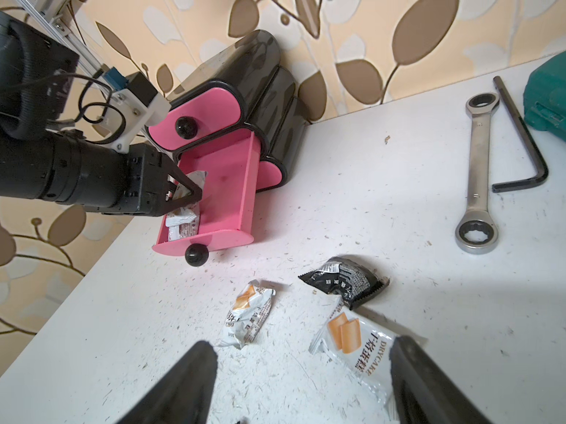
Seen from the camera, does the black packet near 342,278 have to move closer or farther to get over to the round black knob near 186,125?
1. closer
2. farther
2
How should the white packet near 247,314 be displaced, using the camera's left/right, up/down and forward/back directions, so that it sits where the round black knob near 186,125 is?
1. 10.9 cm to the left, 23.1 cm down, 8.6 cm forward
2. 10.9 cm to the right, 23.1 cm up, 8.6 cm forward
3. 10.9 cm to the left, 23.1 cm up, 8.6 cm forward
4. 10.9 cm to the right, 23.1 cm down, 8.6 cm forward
3
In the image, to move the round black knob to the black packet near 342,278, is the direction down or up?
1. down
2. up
1
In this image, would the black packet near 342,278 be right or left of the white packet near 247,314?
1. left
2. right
2
